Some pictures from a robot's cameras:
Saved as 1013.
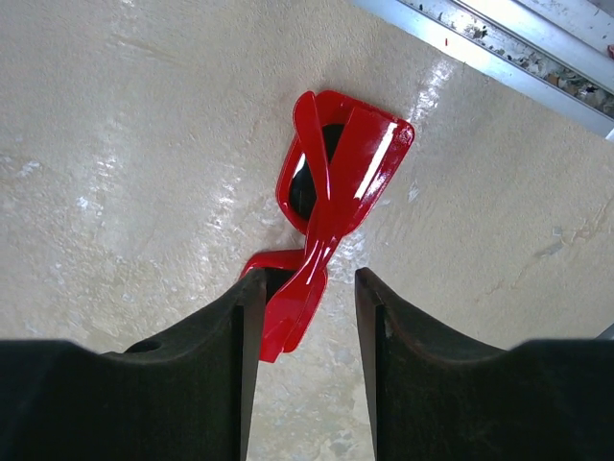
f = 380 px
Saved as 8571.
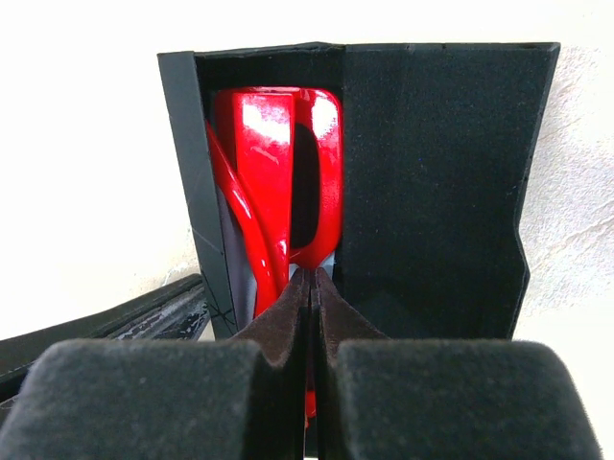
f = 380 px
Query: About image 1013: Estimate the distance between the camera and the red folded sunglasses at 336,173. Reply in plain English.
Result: As far as I can tell, the red folded sunglasses at 336,173 are 145 mm from the camera.
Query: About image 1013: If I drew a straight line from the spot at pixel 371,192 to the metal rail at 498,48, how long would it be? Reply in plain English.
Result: The estimated distance from the metal rail at 498,48 to the spot at pixel 371,192 is 89 mm.
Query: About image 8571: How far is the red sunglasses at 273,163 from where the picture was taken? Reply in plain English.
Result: From where the picture was taken, the red sunglasses at 273,163 are about 116 mm away.
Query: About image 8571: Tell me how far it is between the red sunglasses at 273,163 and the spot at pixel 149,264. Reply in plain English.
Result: Measured point to point, the red sunglasses at 273,163 and the spot at pixel 149,264 are 102 mm apart.
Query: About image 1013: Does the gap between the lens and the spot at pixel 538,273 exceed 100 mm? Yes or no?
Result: Yes
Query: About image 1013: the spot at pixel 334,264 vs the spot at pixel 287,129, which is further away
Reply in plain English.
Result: For the spot at pixel 334,264 versus the spot at pixel 287,129, the deeper object is the spot at pixel 334,264.
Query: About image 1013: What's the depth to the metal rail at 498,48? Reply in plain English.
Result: From where the picture was taken, the metal rail at 498,48 is about 164 mm away.
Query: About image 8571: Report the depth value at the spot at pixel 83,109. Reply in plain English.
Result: The distance between the lens and the spot at pixel 83,109 is 153 mm.
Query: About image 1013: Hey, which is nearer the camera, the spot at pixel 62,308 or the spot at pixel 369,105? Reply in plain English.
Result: Of the spot at pixel 62,308 and the spot at pixel 369,105, the lower depth value goes to the spot at pixel 369,105.
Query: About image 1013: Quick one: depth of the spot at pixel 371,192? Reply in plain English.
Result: The depth of the spot at pixel 371,192 is 150 mm.
